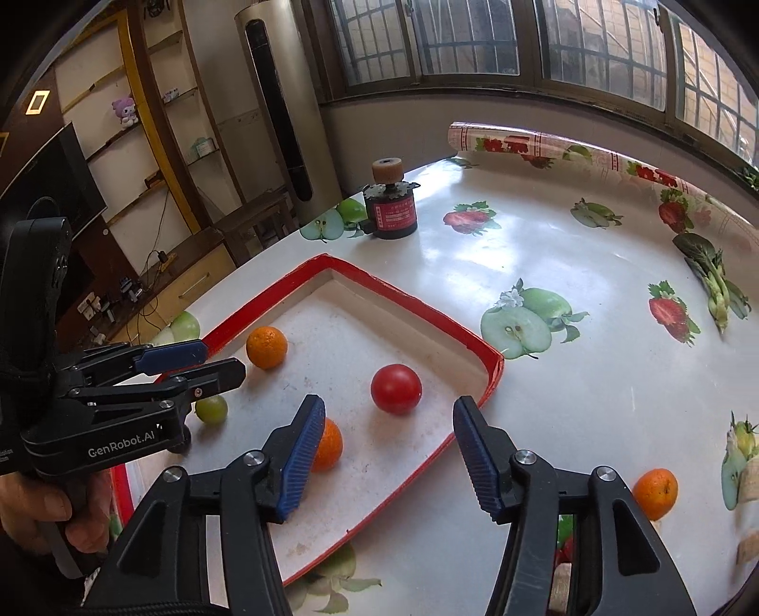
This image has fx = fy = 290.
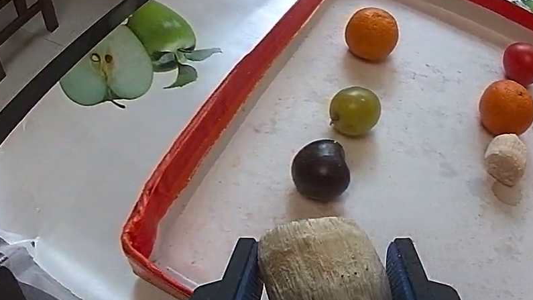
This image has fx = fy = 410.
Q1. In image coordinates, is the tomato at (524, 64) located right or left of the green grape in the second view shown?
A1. right

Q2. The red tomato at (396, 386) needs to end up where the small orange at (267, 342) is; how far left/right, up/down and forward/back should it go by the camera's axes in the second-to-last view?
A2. left by 10.0 centimeters, up by 2.3 centimeters, forward by 4.3 centimeters

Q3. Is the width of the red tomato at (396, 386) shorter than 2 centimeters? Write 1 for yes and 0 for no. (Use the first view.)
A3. 0

